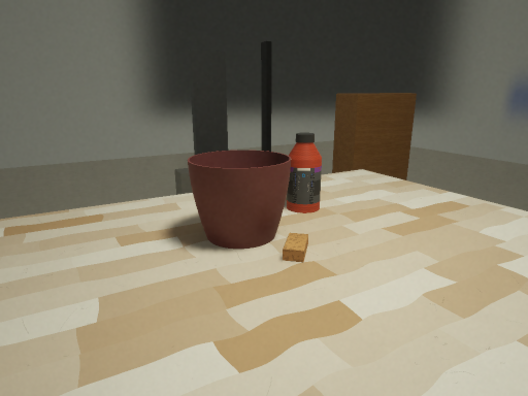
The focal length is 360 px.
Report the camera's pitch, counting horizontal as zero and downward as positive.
17 degrees
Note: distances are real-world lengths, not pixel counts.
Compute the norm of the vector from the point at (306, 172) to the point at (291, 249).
7 inches
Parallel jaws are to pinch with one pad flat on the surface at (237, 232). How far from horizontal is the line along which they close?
15 degrees
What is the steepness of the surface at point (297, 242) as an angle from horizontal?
0 degrees
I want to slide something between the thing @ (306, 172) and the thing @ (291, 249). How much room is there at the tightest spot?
5 inches
